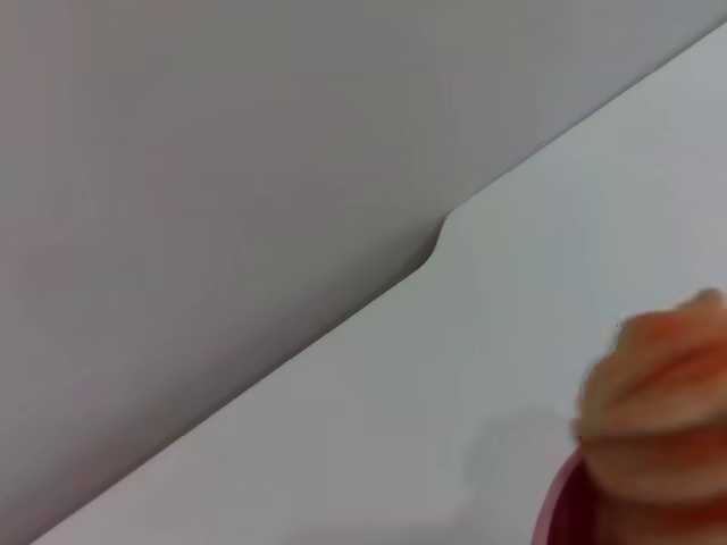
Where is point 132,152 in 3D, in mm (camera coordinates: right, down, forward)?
(-96, -53, 298)

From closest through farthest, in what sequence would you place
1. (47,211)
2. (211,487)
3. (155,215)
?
(47,211) → (155,215) → (211,487)

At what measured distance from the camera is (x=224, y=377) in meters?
0.419

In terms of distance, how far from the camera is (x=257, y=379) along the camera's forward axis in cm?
44.1

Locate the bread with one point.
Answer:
[653, 409]

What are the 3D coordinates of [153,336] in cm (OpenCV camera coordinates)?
(-10.6, 3.2, 36.4)

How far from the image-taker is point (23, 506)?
0.370 m

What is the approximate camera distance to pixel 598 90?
0.526m

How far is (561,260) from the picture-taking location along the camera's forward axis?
443 mm

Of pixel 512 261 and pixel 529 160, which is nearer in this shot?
pixel 512 261

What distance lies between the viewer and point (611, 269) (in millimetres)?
432

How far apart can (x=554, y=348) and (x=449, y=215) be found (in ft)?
0.423

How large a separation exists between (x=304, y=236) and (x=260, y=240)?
0.032 m

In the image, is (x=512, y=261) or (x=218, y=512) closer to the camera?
(x=218, y=512)

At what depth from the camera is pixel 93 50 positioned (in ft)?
0.868

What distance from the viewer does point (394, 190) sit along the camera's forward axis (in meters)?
0.428

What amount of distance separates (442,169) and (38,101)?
0.258 metres

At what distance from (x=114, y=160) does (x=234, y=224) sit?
0.078m
